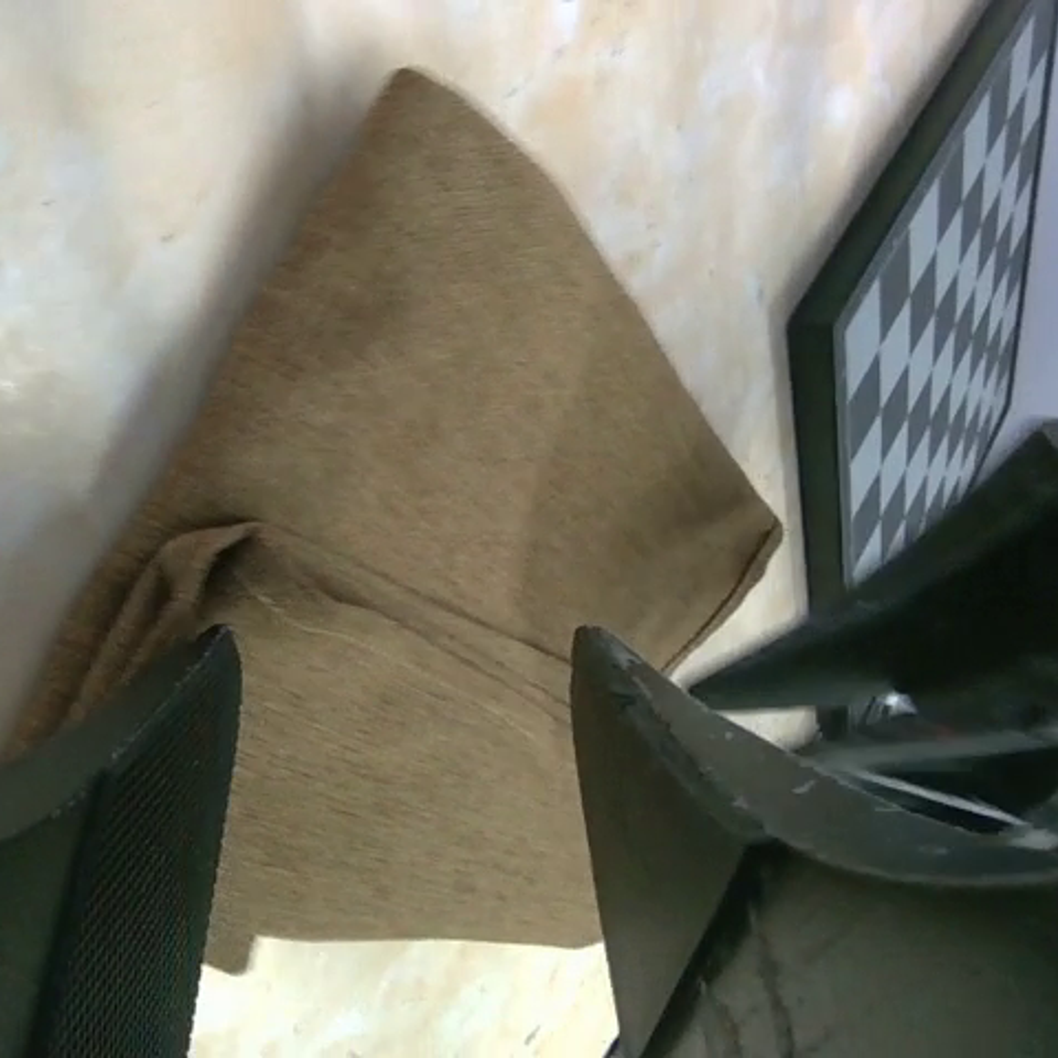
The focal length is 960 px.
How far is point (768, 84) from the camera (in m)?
0.31
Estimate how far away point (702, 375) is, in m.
0.32
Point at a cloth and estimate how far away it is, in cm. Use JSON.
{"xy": [450, 486], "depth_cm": 21.3}
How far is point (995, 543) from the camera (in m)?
0.24
